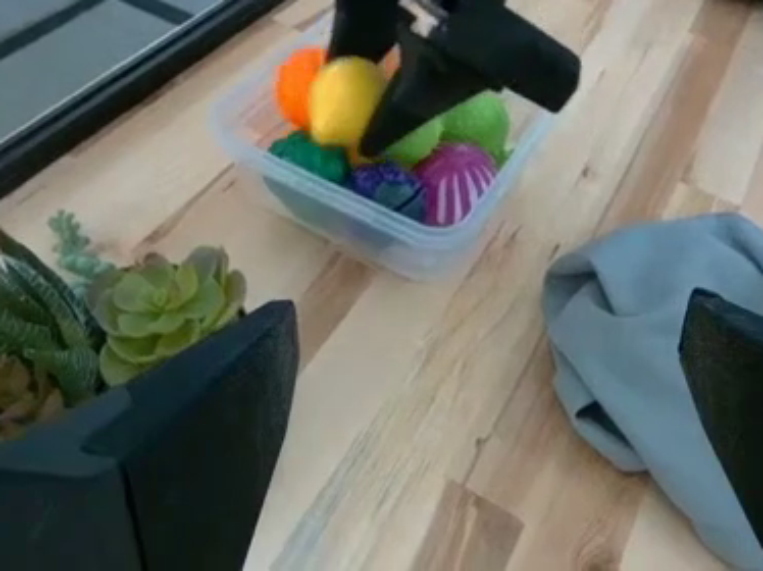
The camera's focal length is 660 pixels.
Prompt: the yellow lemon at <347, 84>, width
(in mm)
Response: Best guess: 35 millimetres.

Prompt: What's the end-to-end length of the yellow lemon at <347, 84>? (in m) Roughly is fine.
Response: 0.05 metres end to end.

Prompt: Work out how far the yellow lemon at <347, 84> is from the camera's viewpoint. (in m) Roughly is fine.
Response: Around 0.34 metres.

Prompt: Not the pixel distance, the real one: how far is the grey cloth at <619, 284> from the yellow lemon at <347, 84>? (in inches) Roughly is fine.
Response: Straight line: 7 inches.

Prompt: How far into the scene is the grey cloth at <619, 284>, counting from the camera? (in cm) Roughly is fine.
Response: About 33 centimetres.

